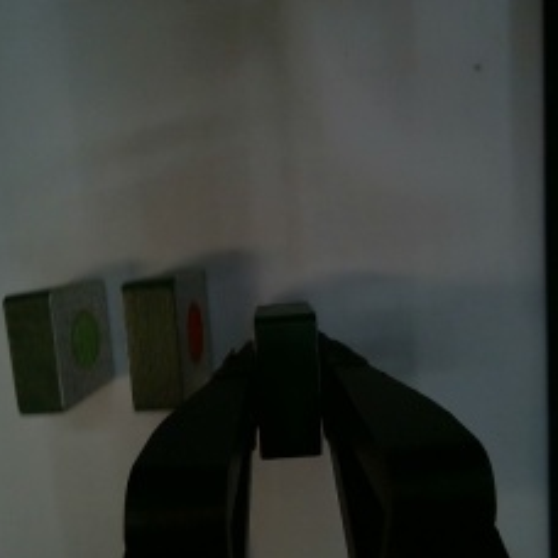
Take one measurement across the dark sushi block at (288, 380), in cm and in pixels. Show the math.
Physical size ≈ 1.7 cm
Edges: (259, 381), (320, 379)
Size in pixels = √((320 - 259)² + (381 - 379)²) = 61 px
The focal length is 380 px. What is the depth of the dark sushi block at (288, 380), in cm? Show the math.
Depth = focal length × physical size / size in pixels = 380 × 1.7 / 61 = 10.6 cm
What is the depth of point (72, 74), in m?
0.173
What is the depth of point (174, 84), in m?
0.166
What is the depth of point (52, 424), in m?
0.191
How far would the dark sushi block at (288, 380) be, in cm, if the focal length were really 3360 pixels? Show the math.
Depth = focal length × physical size / size in pixels = 3360 × 1.7 / 61 = 93.6 cm
